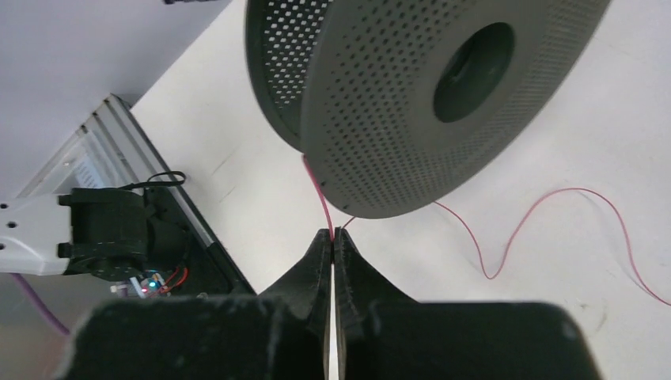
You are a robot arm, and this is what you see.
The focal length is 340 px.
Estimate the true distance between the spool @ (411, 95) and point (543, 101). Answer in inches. about 4.9 inches
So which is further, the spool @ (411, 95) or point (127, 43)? point (127, 43)
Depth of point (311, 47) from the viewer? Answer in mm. about 176 millimeters
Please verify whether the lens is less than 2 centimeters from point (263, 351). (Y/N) N
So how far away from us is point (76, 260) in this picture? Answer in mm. about 313 millimeters
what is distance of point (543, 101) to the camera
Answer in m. about 0.221 meters
